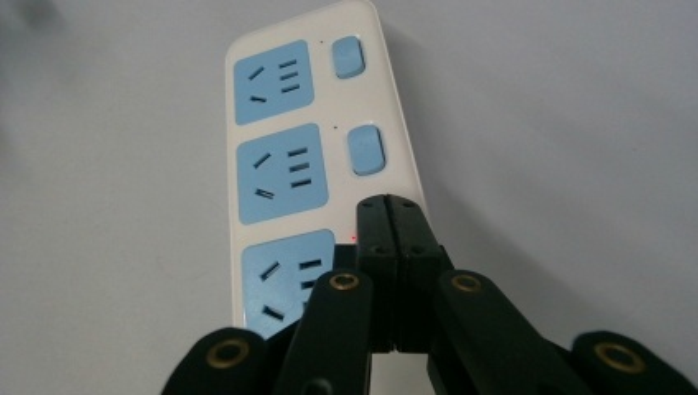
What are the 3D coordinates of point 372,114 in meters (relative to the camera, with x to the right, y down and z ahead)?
(0.009, -0.030, 0.129)

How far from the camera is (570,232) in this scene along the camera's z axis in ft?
0.414

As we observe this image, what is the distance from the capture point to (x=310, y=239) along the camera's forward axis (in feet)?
0.393

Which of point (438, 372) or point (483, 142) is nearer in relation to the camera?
point (438, 372)

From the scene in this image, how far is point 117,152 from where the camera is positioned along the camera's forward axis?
0.199 metres

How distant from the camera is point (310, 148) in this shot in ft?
0.430

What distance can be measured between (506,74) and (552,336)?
0.105 metres

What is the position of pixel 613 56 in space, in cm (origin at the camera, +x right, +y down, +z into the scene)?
(10.6, -5.6, 14.2)

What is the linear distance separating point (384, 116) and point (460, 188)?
4.3cm

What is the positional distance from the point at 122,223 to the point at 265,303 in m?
0.112

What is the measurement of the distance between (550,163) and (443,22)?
0.085 metres

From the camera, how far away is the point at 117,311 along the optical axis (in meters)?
0.165

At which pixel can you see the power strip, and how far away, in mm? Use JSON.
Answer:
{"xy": [280, 148], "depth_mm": 134}

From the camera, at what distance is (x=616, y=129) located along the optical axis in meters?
0.133

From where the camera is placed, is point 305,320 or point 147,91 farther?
point 147,91

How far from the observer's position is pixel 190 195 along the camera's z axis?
0.576 ft

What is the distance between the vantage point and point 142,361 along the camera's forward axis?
0.153 metres

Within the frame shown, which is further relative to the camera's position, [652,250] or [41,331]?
[41,331]
